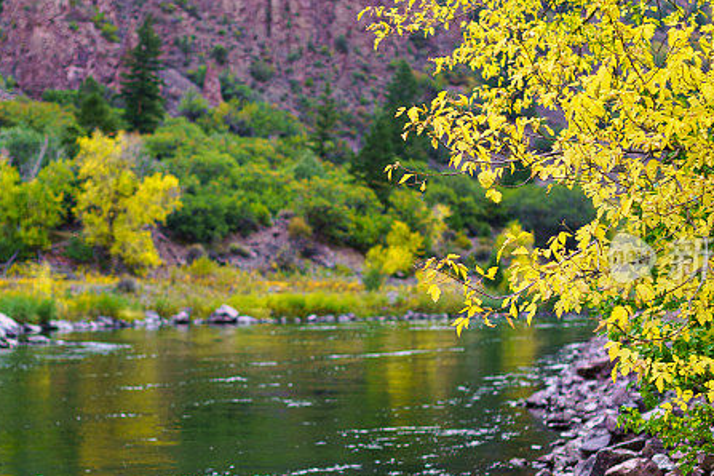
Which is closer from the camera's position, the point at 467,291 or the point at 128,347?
the point at 467,291

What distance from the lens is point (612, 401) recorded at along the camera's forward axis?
16667 millimetres

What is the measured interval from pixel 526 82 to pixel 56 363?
24.1 metres

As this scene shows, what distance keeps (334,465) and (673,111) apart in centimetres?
925

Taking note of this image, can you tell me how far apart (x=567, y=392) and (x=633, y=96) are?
612 inches

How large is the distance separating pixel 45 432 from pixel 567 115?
44.2 ft

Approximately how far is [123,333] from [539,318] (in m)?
26.3

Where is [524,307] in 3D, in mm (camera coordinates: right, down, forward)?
(1069, 446, 5788)

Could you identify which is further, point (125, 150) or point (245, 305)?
point (125, 150)

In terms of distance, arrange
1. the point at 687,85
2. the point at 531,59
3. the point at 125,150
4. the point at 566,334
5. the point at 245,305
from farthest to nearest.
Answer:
the point at 125,150 > the point at 245,305 > the point at 566,334 > the point at 531,59 > the point at 687,85

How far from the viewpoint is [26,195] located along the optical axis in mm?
68453

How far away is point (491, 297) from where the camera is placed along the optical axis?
19.8 feet

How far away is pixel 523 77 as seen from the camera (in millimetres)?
6106

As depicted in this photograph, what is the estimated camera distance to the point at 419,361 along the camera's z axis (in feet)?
95.3

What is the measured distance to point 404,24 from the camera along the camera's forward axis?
851 cm

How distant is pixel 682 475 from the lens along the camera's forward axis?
8980 mm

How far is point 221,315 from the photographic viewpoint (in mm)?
52373

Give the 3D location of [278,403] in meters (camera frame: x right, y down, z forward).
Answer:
(-1.75, 3.68, 19.92)

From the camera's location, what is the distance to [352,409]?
747 inches

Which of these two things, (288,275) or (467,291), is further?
(288,275)

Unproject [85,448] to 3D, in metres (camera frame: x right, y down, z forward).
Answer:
(-4.52, 3.50, 14.77)

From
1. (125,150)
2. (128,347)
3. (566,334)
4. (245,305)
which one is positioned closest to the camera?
(128,347)

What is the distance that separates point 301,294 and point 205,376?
3565 centimetres
